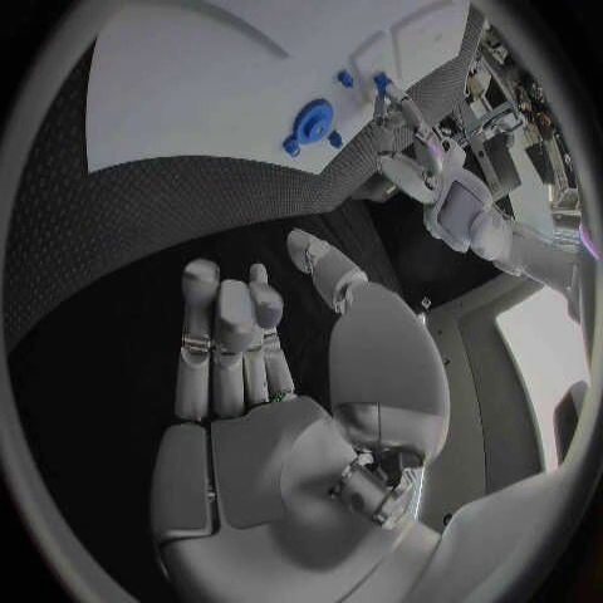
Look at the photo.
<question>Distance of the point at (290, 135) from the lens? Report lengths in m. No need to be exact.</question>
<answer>roughly 0.19 meters</answer>
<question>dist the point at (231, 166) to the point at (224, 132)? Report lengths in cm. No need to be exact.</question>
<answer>roughly 5 centimeters</answer>
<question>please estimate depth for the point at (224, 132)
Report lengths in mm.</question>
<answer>roughly 132 millimeters</answer>
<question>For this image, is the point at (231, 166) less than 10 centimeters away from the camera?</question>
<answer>no</answer>
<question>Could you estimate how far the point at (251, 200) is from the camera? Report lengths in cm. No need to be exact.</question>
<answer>roughly 29 centimeters</answer>
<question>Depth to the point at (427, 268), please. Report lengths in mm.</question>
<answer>roughly 2826 millimeters</answer>
